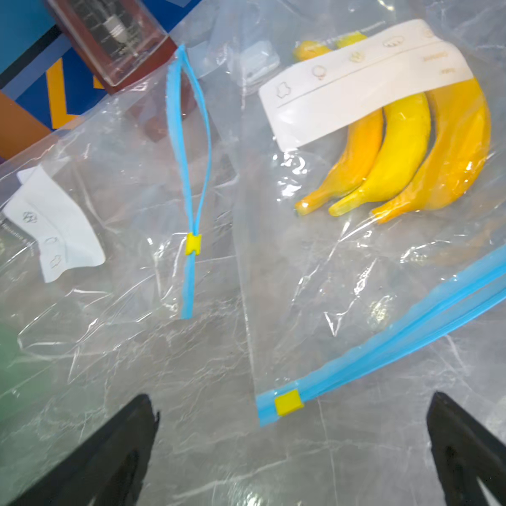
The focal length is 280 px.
Prompt: Is the white label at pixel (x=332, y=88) to the right of the bag at pixel (x=40, y=267) or to the left of it, in the image?
Response: Right.

Prompt: Vertical direction only, in the image: which way is the white label from the bag at pixel (x=40, y=267), up or down?
Response: Up.

